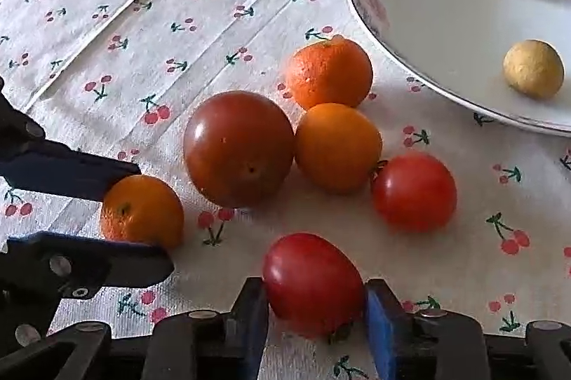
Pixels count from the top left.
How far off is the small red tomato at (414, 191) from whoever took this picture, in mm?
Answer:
171mm
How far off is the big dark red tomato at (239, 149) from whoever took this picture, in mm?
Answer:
174mm
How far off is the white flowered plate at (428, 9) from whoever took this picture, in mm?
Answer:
245mm
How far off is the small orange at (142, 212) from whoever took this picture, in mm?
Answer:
169mm
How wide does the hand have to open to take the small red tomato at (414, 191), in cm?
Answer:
3cm
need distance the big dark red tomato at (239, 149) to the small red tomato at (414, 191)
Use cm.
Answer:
6cm
